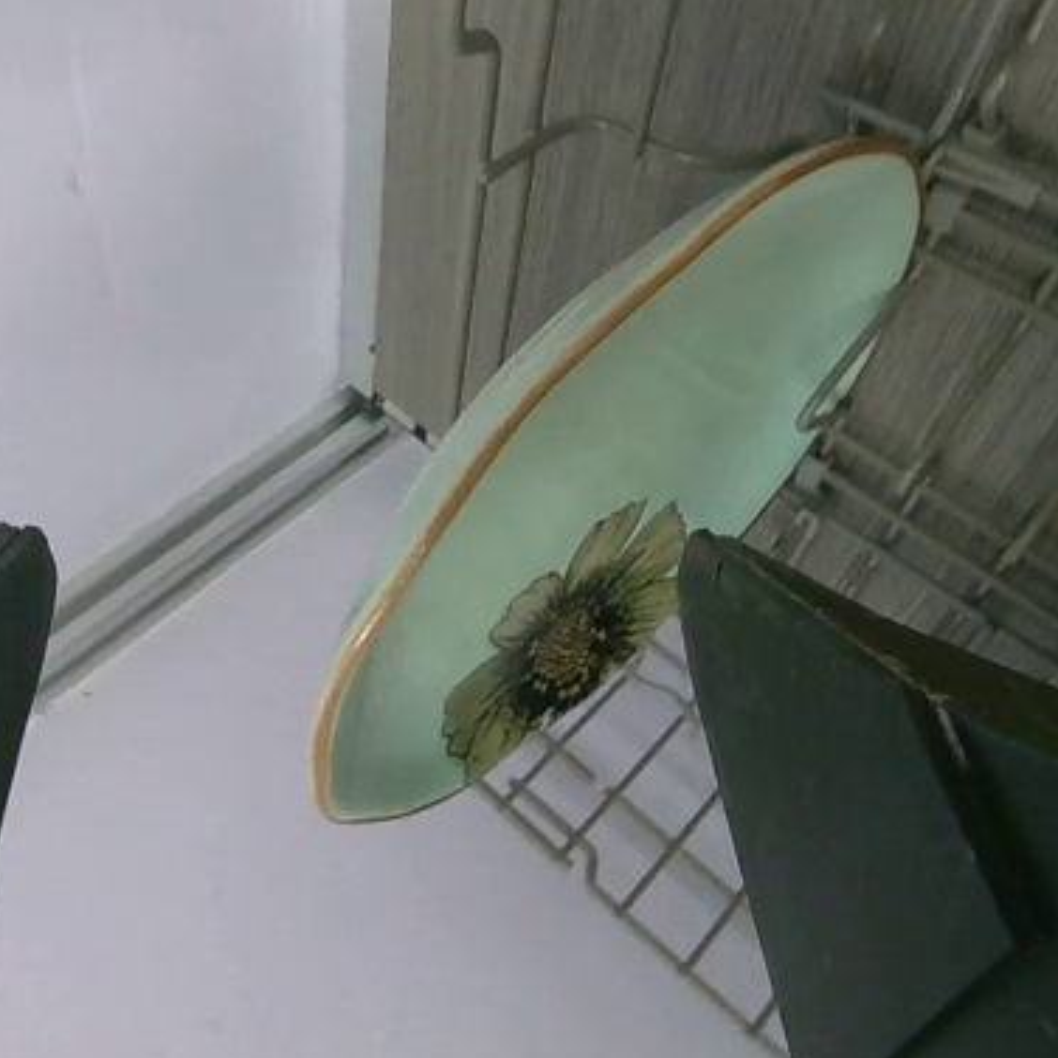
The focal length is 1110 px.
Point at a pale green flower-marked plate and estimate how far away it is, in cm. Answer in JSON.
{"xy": [640, 426], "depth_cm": 25.9}
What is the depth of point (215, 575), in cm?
52.6
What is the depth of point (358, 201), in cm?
47.0
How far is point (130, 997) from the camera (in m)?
0.408
